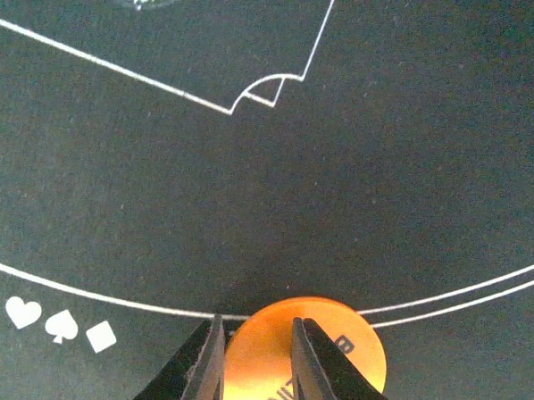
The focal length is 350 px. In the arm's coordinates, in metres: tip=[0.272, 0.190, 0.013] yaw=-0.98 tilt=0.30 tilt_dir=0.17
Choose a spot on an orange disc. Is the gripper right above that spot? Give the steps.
Orange disc: pixel (258, 388)
Spot straight below the gripper: (257, 335)
Offset right in the image ~ 0.000 m
Offset up in the image ~ -0.017 m
Image right, in the arm's axes = (cos(yaw), sin(yaw)) = (cos(-0.98), sin(-0.98)) = (0.557, -0.830)
Image up, in the arm's axes = (-sin(yaw), cos(yaw)) = (0.830, 0.557)
Move = offset right * image right + offset up * image up = 0.000 * (0.557, -0.830) + (-0.017) * (0.830, 0.557) = (-0.014, -0.009) m
Target = tip + move = (0.272, 0.190) + (-0.014, -0.009) = (0.258, 0.181) m
Length of the move = sqrt((-0.014)**2 + (-0.009)**2) = 0.017 m
Lined up (within 0.02 m)? 0.017 < 0.02, so yes
